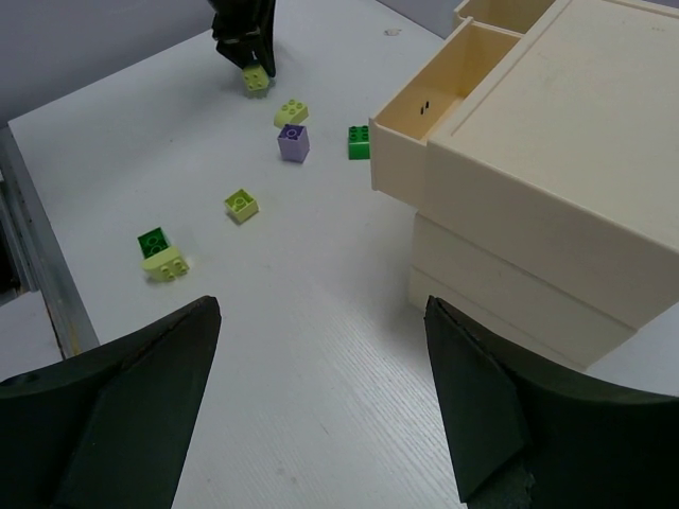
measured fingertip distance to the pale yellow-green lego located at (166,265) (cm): 40.1
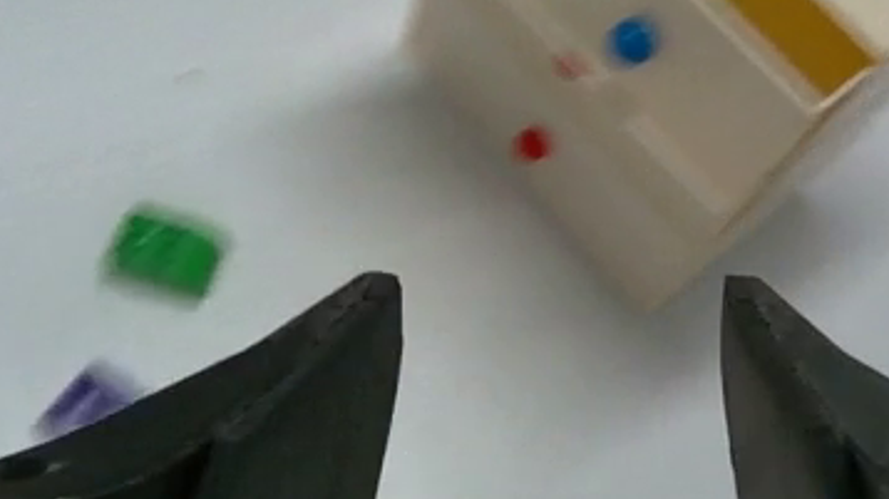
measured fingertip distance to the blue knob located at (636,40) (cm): 24.7
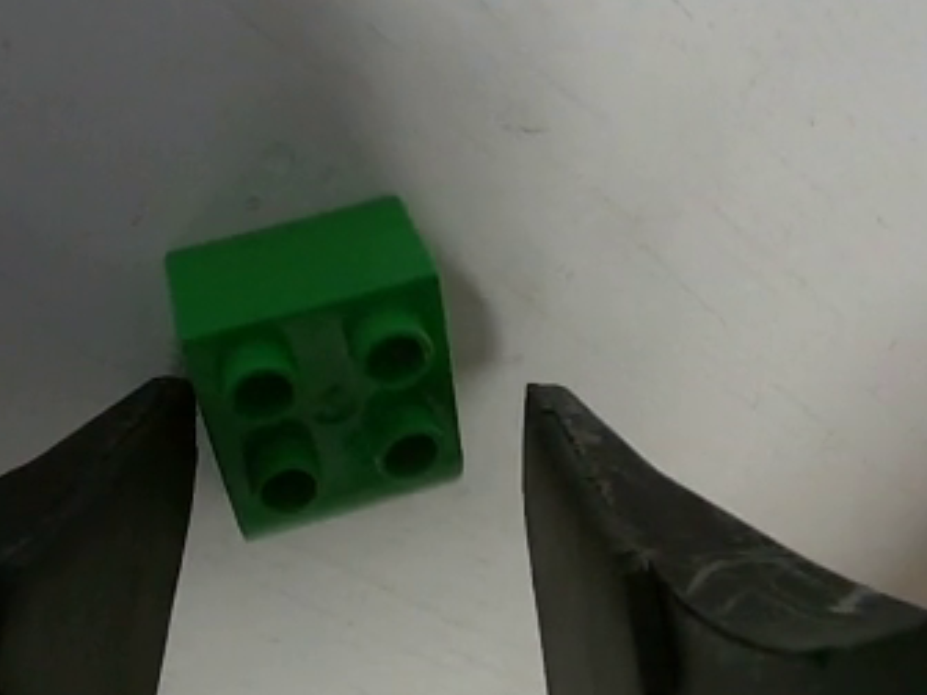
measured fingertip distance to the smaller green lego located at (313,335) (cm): 2.3
